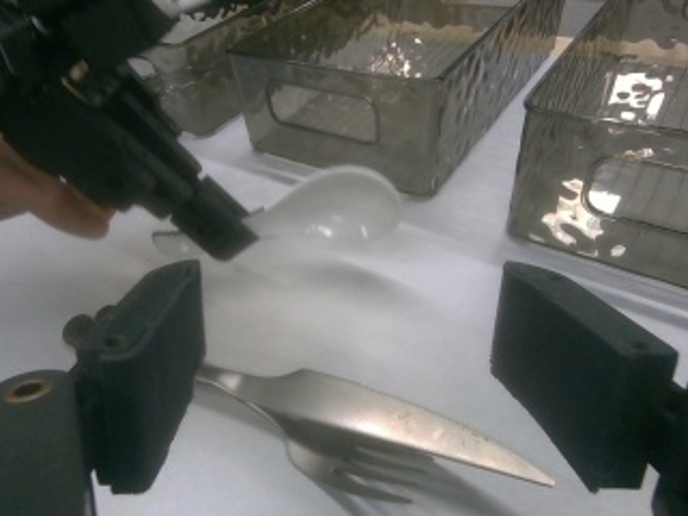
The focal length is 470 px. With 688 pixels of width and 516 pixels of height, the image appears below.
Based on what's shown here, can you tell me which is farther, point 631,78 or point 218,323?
point 631,78

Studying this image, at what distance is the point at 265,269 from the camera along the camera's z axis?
262mm

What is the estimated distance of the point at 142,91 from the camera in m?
0.215

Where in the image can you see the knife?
(390, 413)

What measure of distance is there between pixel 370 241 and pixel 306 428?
0.116 m

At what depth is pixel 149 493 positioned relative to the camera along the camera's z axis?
178 millimetres

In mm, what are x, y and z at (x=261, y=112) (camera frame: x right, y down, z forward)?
(-58, -102, 324)

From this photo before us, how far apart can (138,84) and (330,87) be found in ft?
0.357

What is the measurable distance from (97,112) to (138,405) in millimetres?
153

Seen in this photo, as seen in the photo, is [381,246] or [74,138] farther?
[381,246]

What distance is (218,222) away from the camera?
0.224 m

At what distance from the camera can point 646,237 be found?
8.71 inches

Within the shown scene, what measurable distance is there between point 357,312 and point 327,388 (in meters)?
0.045

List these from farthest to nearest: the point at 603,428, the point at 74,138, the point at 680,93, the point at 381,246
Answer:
1. the point at 680,93
2. the point at 381,246
3. the point at 74,138
4. the point at 603,428

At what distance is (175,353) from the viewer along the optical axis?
7.9cm

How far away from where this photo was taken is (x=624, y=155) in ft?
0.666

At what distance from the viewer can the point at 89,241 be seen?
0.293 metres

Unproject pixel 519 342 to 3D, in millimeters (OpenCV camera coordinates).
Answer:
(35, 17, 98)
